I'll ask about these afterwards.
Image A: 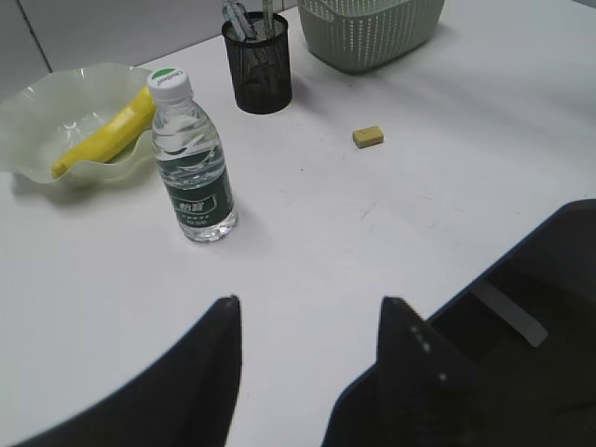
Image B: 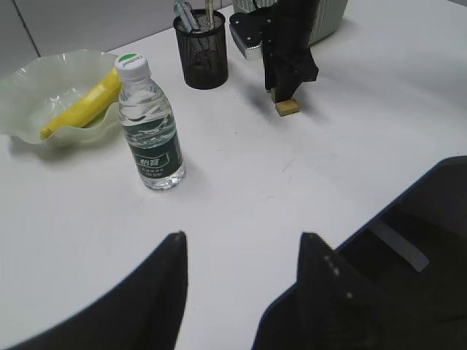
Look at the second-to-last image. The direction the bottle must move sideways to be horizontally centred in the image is right.
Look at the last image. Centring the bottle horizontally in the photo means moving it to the right.
